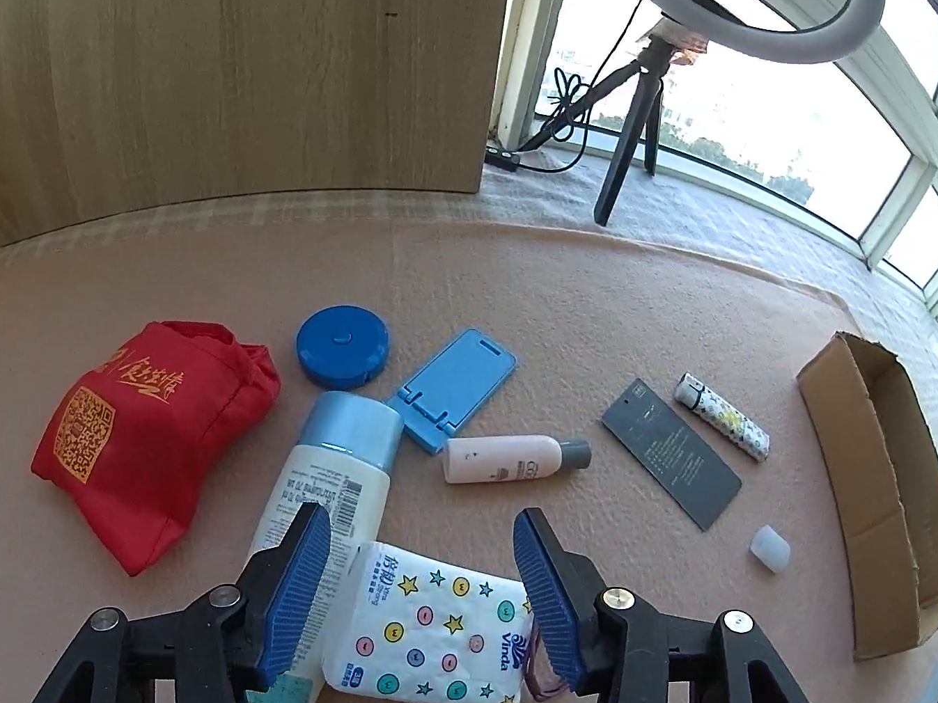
Suppose someone at the camera is told the large white bottle at x=340, y=461 is rightward of the small white bottle at x=514, y=458. Were they told the truth?
A) yes B) no
B
Tapping the red bag at x=134, y=439 on its right edge sends it which way, away from the centre or toward the centre of the image?
A) away from the centre B) toward the centre
A
Suppose the arm on whichever side of the frame is closer handles the red bag at x=134, y=439. Is that the left-side arm?
A) no B) yes
B
If every pixel's x is replaced by image width minus x, does the small white bottle at x=514, y=458 then sit to the left or right of the large white bottle at x=340, y=461?
A) left B) right
A
